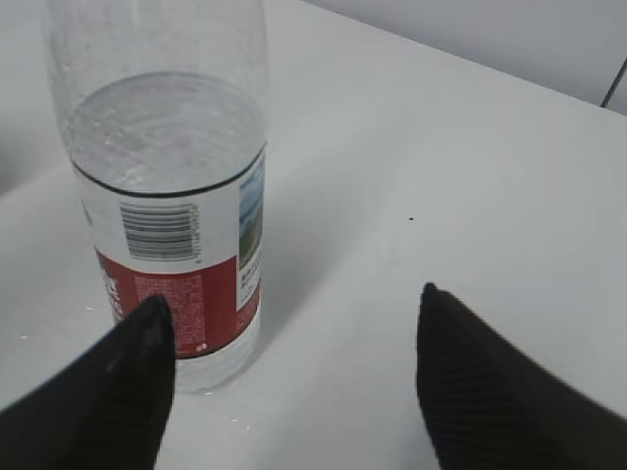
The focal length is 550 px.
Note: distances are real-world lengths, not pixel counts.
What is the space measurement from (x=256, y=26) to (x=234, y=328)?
1.156 ft

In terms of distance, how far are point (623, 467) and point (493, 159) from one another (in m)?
0.346

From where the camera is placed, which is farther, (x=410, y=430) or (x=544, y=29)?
(x=544, y=29)

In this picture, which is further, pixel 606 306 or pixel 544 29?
pixel 544 29

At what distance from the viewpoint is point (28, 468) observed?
0.063m

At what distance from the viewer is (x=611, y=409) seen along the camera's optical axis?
0.856ft

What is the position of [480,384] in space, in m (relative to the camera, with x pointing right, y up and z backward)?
(0.026, -0.024, -0.089)

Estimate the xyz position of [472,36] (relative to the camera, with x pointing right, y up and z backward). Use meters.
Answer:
(0.139, 0.175, -0.481)

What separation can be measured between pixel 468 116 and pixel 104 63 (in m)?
0.335

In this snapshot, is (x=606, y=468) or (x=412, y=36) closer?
(x=606, y=468)

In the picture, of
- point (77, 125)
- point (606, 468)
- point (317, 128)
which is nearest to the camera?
point (606, 468)

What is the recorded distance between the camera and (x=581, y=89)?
18.19 inches

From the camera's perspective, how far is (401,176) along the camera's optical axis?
0.364m

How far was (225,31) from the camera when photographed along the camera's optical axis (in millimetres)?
478

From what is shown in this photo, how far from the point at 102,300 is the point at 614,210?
1.031ft

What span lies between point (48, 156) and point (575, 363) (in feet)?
1.069

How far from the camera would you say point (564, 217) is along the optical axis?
0.350m

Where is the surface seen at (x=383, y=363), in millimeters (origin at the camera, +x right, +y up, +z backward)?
(34, -61, -266)

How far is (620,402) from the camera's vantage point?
0.263m

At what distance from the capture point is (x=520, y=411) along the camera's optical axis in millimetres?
76

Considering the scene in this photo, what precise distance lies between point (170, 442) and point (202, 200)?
0.122 metres

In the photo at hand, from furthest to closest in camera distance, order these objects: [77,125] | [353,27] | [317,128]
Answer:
[353,27] → [317,128] → [77,125]

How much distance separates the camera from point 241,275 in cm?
19.8
